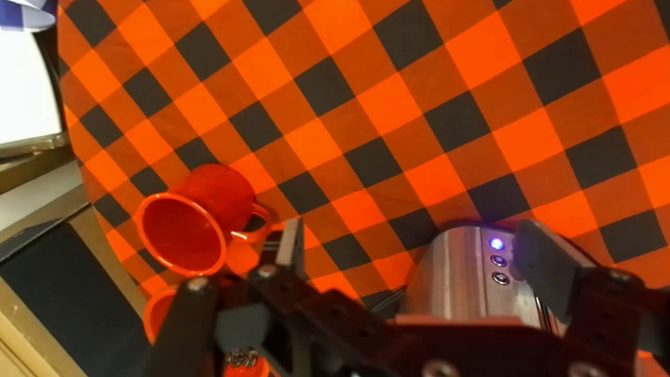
### How much distance separates the camera from the spot at (650,63) in centimeters? Format: JSON
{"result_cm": 25.9}

### Could you work out the distance between the lit blue-white button near (497,244) and the spot at (524,55) in centimeters? Format: JSON
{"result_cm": 14.1}

### How far does the camera sit from the spot at (429,239) in centimeters? Format: JSON
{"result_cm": 37.0}

